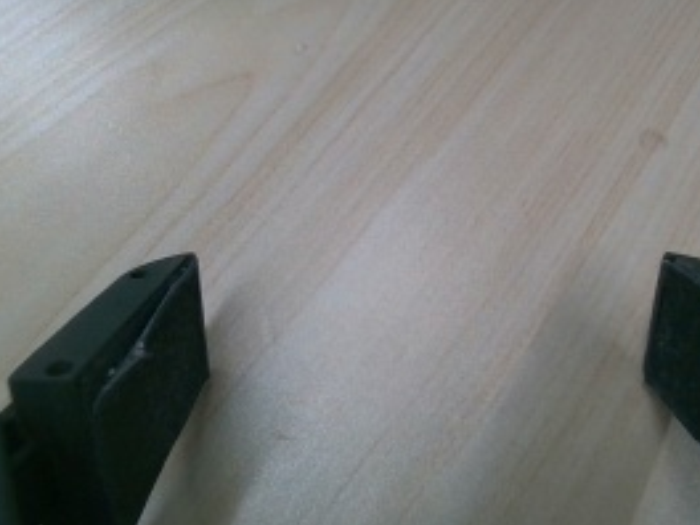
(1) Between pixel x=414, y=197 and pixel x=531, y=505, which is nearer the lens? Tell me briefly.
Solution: Going with pixel x=531, y=505.
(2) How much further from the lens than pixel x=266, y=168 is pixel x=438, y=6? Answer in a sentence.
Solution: The gap is 0.9 inches.
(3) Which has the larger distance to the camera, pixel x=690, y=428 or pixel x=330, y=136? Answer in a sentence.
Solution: Pixel x=330, y=136 sits farther back.
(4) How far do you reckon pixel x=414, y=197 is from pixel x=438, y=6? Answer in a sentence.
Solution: My estimate is 2.4 inches.
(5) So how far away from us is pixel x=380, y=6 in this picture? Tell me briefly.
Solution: 6.0 inches.
